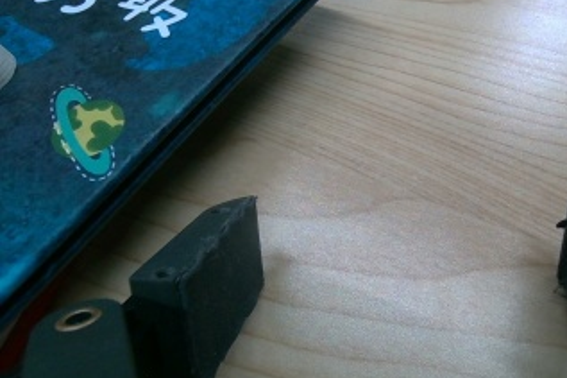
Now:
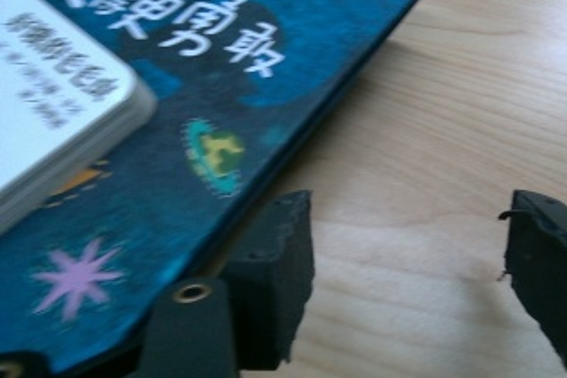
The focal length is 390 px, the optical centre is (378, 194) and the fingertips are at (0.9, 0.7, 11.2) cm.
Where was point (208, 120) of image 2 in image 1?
[83, 88]
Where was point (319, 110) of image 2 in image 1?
[229, 75]
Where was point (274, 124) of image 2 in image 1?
[169, 91]
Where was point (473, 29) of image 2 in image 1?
out of view
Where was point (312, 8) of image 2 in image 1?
out of view
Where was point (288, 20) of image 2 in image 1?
out of view
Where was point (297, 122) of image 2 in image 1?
[199, 89]
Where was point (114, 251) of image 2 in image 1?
out of view
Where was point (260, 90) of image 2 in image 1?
[154, 52]
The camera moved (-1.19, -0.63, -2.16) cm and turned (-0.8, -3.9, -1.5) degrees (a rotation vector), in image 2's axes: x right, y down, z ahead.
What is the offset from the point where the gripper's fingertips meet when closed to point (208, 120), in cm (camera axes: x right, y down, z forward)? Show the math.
Match in image 1: (83, 88)
Lens distortion: small
With the camera's turn undone = (83, 88) rotated by (0.8, 3.9, 1.5) degrees = (124, 80)
Disparity in x = 124 - 208 = -84 px
Pixels from centre = 124 - 378 = -254 px
Depth = (focal length * move right - pixels from centre * move ahead) / disparity = (390 * (-1.19) - (-254) * (-2.16)) / (-84) = (-464.1 - 548.64) / (-84) = -1012.74 / (-84) = 12.1 cm
Right of the camera = (x - centre x) * depth / focal length = (208 - 378) * 12.1 / 390 = -5.3 cm
Down from the camera = (y - centre y) * depth / focal length = (120 - 194) * 12.1 / 390 = -2.3 cm
Offset = (right, down, depth) - fingertips = (-5.3, -2.3, 12.1) - (0.9, 0.7, 11.2) = (-6.2, -3.0, 0.9) cm
Between the fingers? no
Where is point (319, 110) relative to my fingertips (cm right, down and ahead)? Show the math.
Match in image 1: (229, 75)
Lens distortion: small
With the camera's turn undone = (229, 75) rotated by (0.8, 3.9, 1.5) degrees = (261, 68)
Disparity in x = 261 - 319 = -58 px
Pixels from centre = 261 - 378 = -117 px
Depth = (focal length * move right - pixels from centre * move ahead) / disparity = (390 * (-1.19) - (-117) * (-2.16)) / (-58) = (-464.1 - 252.72) / (-58) = -716.82 / (-58) = 12.4 cm
Right of the camera = (x - centre x) * depth / focal length = (319 - 378) * 12.4 / 390 = -1.9 cm
Down from the camera = (y - centre y) * depth / focal length = (110 - 194) * 12.4 / 390 = -2.7 cm
Offset = (right, down, depth) - fingertips = (-1.9, -2.7, 12.4) - (0.9, 0.7, 11.2) = (-2.8, -3.4, 1.2) cm
Between the fingers? no
